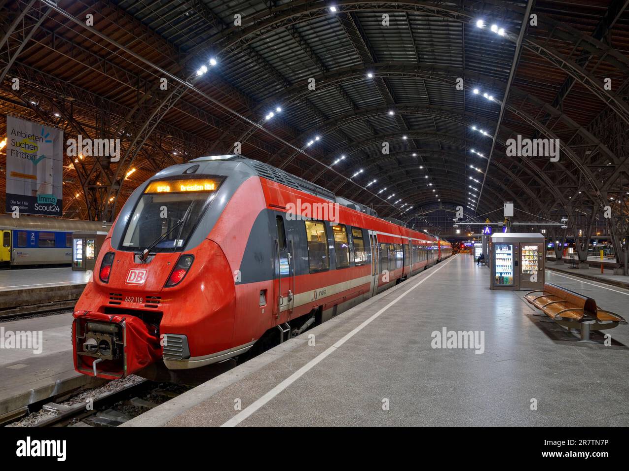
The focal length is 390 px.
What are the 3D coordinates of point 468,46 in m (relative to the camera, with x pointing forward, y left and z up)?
(21.13, -8.27, 10.16)

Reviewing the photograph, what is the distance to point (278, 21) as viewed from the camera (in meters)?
18.6

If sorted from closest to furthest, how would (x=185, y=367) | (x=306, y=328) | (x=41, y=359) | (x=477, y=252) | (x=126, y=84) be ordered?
(x=185, y=367) → (x=41, y=359) → (x=306, y=328) → (x=126, y=84) → (x=477, y=252)

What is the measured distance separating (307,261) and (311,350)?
1.99m

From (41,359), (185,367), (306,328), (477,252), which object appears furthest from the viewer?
(477,252)

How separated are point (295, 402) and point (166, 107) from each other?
79.1 ft

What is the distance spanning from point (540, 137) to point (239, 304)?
2908cm

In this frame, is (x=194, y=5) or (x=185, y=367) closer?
(x=185, y=367)

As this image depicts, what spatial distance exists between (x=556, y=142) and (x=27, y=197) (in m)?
28.2

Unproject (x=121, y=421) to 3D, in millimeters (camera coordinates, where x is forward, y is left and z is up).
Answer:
(4818, 2383, -2294)

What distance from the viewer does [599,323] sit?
6.78 metres

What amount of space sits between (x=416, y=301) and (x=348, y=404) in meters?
8.49

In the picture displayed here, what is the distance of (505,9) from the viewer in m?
15.7

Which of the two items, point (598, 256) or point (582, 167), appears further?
point (598, 256)

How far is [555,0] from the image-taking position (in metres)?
14.5

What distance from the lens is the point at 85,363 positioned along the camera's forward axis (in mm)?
4975

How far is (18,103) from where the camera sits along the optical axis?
22.5 meters

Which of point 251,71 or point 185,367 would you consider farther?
point 251,71

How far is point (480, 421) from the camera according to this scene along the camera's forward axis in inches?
144

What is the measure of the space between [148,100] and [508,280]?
21.7 meters

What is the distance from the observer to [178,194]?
597 centimetres

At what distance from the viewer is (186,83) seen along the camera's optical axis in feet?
69.0
